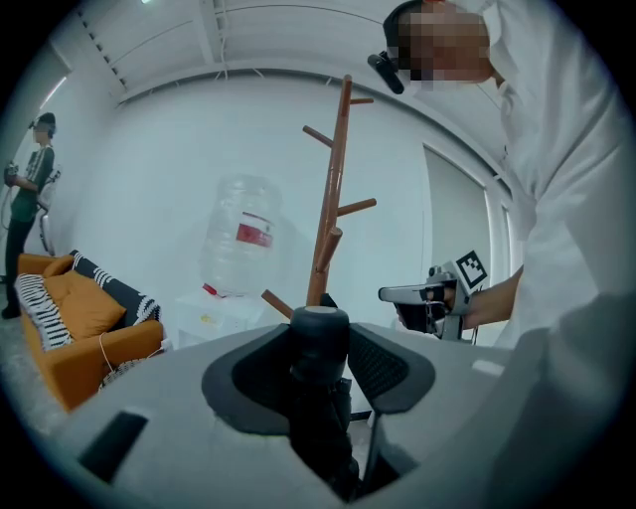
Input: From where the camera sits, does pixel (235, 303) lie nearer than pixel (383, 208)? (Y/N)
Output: Y
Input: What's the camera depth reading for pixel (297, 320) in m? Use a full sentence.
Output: Along the camera's viewing axis, pixel (297, 320) is 0.102 m out.
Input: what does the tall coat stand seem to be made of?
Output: it looks like it's made of brown wood.
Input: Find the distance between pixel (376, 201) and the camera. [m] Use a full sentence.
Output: The range from the camera to pixel (376, 201) is 0.297 m.
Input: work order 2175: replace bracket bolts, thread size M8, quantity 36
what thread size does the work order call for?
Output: M8
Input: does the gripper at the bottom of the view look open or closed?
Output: it looks open
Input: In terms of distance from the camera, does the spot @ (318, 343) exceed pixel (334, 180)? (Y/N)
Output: N
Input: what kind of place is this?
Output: an indoor room with white walls
